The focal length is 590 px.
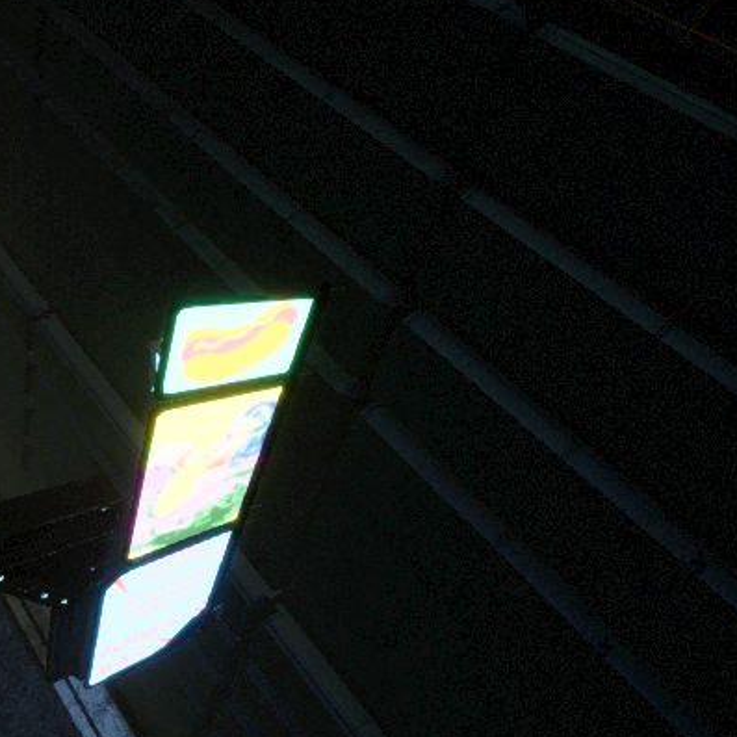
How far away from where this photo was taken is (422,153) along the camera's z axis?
4.29 meters

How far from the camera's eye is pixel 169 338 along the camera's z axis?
3932mm

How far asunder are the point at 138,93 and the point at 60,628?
818 cm

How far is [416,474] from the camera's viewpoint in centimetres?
461

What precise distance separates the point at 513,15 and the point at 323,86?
1.60 meters

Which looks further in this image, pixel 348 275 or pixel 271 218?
pixel 271 218

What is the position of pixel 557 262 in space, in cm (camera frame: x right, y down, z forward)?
(115, -61, 364)

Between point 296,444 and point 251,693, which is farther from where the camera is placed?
point 251,693

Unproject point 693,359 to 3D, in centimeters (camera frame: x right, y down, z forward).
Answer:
(176, -3, 317)

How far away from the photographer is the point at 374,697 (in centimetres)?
570

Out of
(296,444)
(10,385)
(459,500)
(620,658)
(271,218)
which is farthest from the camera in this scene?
(10,385)

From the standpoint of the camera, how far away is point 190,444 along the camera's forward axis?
4.73 meters

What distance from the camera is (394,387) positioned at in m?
4.65

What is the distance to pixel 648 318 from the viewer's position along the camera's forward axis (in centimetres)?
334

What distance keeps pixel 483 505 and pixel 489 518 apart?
0.43 feet

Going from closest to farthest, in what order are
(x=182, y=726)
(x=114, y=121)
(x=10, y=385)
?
(x=114, y=121), (x=182, y=726), (x=10, y=385)

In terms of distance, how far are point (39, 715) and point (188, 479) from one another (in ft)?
27.3

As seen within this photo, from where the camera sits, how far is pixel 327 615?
6.01 meters

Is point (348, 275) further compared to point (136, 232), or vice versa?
point (136, 232)

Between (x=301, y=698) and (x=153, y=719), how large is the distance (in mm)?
5333

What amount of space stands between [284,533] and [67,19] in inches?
242

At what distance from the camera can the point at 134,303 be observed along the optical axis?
7685 millimetres

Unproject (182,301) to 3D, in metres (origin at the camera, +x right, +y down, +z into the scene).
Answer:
(-1.14, -0.38, 3.84)
